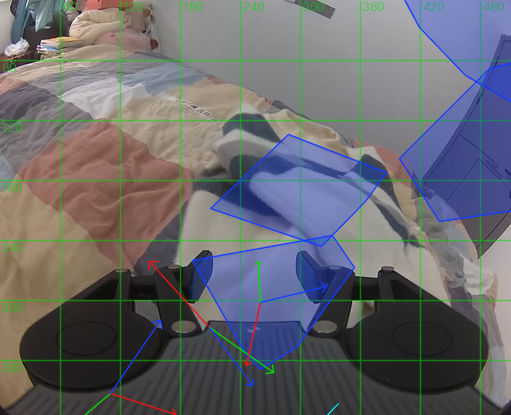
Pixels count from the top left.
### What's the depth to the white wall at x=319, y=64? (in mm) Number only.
1405

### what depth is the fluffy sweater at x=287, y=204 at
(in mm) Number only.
277

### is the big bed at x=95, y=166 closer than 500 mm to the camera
yes

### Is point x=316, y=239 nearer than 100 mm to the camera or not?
no

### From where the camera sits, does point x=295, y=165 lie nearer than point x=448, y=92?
yes

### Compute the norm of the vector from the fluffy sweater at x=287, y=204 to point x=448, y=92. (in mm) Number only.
1846

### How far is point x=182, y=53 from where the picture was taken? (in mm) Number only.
1539

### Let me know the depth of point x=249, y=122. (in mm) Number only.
396

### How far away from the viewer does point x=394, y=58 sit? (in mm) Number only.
1230

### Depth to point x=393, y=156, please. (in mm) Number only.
661

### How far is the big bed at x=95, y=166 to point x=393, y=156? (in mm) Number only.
760

